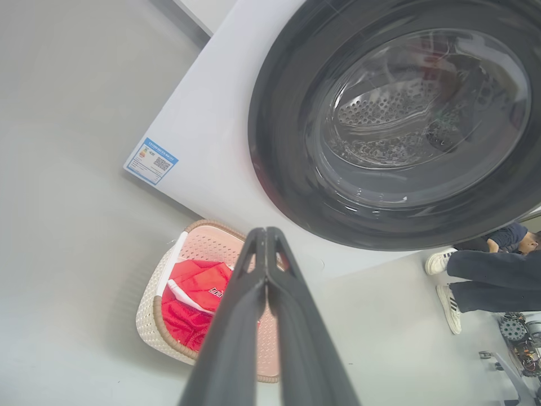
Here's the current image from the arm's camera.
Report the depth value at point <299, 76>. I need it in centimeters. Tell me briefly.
35.9 cm or so.
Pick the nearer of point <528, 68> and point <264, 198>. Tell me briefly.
Point <528, 68>, by the look of it.
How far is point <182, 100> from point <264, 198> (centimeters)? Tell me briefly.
approx 24.3 cm
